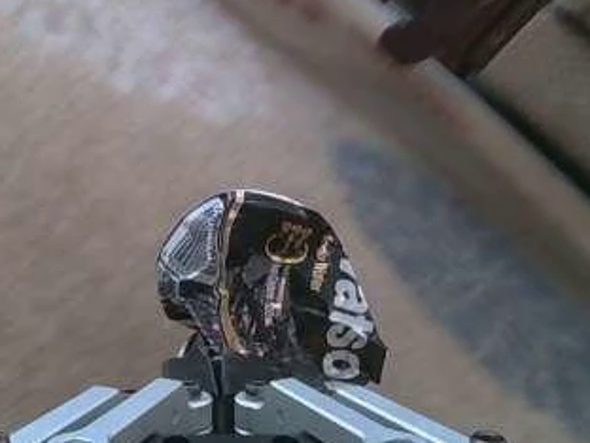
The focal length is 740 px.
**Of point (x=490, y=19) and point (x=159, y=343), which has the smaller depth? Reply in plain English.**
The closer one is point (x=159, y=343).

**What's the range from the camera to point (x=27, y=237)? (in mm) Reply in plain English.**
Approximately 299 mm.

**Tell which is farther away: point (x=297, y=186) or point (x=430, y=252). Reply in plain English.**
Point (x=430, y=252) is further away.

